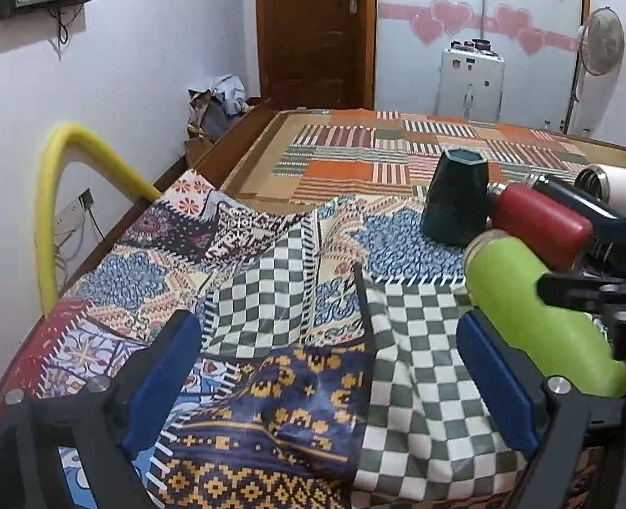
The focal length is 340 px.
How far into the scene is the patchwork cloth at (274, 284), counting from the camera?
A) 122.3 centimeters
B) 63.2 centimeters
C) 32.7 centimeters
C
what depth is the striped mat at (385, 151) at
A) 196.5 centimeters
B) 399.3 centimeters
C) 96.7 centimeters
C
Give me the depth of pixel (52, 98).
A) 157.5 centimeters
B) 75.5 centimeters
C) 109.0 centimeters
B
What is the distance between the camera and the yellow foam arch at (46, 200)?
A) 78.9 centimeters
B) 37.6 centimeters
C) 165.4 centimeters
A
